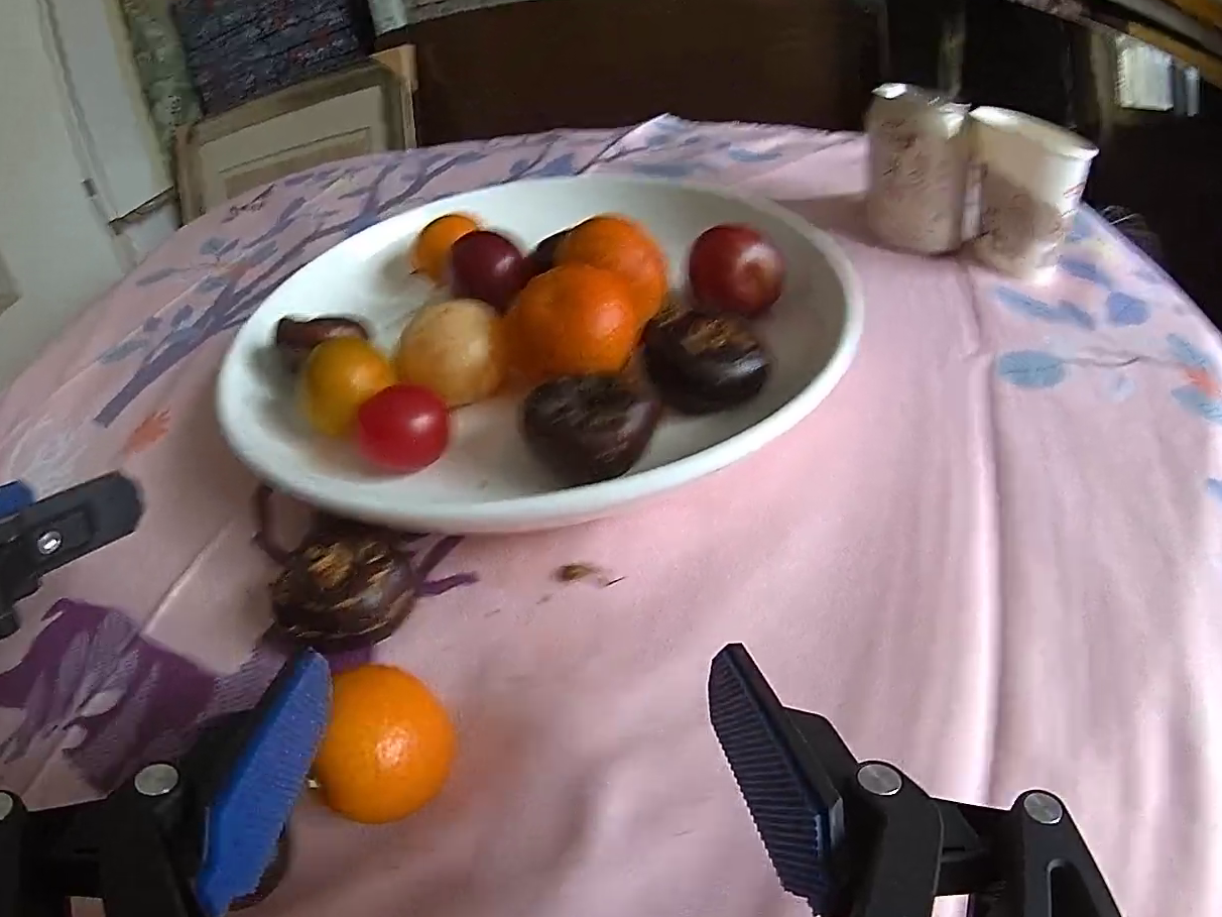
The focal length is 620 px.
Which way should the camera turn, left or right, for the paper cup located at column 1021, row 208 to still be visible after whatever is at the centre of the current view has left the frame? Right
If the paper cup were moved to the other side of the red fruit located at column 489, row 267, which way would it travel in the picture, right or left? Left
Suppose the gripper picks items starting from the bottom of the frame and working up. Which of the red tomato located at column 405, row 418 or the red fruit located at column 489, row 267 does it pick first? The red tomato
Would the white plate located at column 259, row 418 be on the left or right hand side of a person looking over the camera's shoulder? Left
